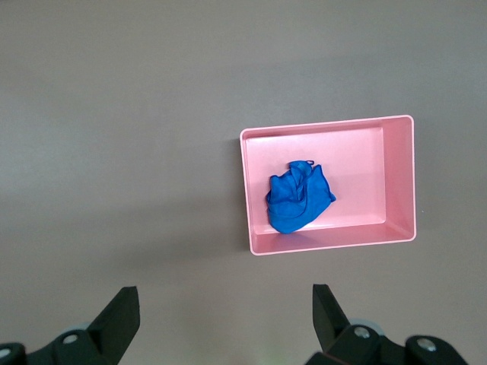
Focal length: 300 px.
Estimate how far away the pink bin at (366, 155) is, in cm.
59.8
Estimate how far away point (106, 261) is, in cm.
67.1
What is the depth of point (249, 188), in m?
0.650
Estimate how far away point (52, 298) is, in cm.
68.2
